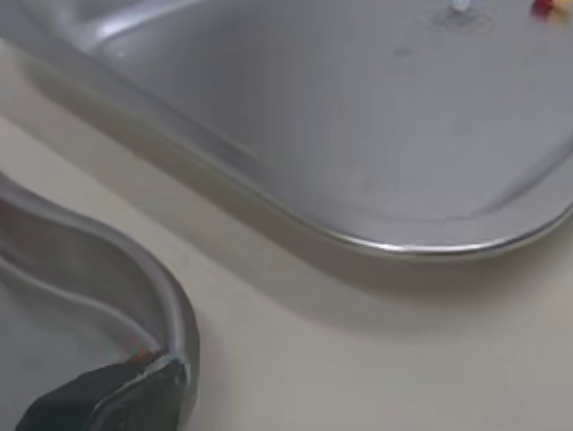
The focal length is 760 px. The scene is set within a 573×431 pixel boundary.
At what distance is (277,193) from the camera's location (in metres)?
0.183

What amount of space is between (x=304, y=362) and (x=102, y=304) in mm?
52

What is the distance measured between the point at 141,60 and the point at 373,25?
9.0 cm

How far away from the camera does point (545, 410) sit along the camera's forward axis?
0.528 feet

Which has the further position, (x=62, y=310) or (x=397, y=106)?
(x=397, y=106)

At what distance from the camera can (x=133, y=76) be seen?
10.75 inches

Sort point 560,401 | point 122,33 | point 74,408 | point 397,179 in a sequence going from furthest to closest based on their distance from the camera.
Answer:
point 122,33 → point 397,179 → point 560,401 → point 74,408

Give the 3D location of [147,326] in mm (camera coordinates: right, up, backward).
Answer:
(-31, -26, -178)

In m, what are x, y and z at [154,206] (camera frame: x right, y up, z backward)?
(-0.036, 0.002, -0.218)

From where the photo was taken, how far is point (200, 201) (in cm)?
21.8

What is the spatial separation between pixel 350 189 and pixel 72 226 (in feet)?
0.261

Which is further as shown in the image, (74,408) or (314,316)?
(314,316)

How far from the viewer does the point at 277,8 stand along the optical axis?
317 mm

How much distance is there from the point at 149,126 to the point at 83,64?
4.1 centimetres

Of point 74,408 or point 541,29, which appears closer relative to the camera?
point 74,408

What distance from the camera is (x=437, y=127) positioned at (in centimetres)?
25.0

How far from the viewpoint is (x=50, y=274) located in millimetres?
191

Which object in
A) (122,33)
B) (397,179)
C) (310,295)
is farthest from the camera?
(122,33)

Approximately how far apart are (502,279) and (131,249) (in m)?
0.092

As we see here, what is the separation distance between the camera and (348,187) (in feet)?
0.732

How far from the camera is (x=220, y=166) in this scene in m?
0.192

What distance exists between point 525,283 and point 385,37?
0.455ft

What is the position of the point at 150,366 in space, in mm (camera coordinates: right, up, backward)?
(-16, -18, -92)
